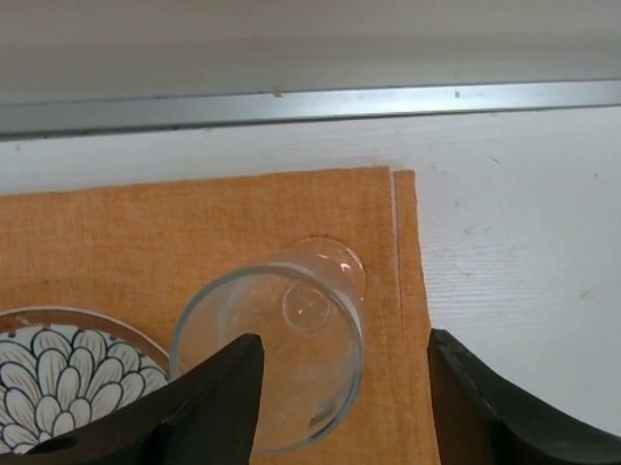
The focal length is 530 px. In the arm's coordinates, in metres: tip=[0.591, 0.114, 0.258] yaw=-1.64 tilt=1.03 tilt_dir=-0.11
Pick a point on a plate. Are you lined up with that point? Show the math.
Plate: at (27, 375)
Spot straight below the gripper: (337, 348)
Offset right in the picture: about -0.198 m
Offset up in the picture: about -0.015 m
Picture right, in the arm's axes = (cos(yaw), sin(yaw)) = (cos(-1.64), sin(-1.64)) = (-0.069, -0.998)
Picture up, in the arm's axes = (-sin(yaw), cos(yaw)) = (0.998, -0.069)
Move = offset right * picture right + offset up * picture up = -0.198 * (-0.069, -0.998) + (-0.015) * (0.998, -0.069) = (-0.001, 0.199) m
Goal = tip + move = (0.591, 0.114) + (-0.001, 0.199) = (0.590, 0.313) m
Length of the move = sqrt((-0.001)^2 + 0.199^2) = 0.199 m
Lined up (within 0.02 m)? 0.199 >= 0.02, so no
